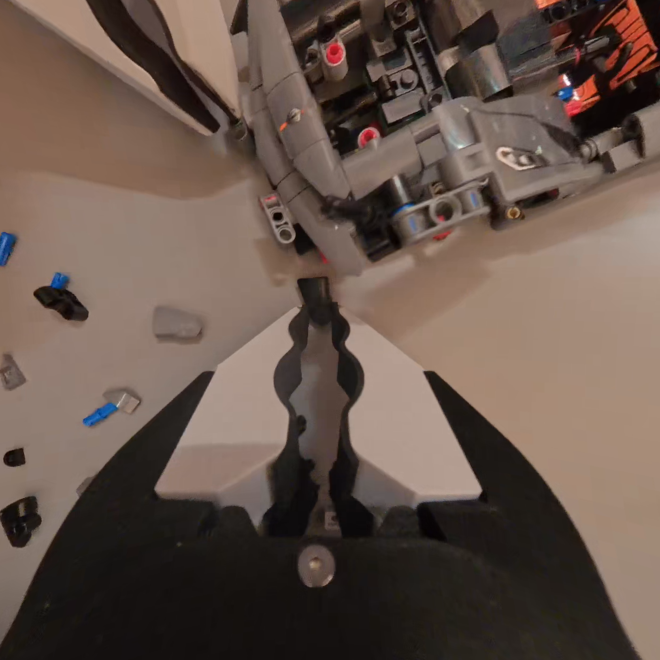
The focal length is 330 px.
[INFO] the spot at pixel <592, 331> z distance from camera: 15.7 cm
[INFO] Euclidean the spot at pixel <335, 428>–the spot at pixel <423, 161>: 11.6 cm
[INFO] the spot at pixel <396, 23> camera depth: 11.5 cm
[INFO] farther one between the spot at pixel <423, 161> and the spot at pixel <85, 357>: the spot at pixel <85, 357>
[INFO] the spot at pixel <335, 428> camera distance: 15.5 cm
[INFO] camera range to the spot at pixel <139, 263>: 15.5 cm
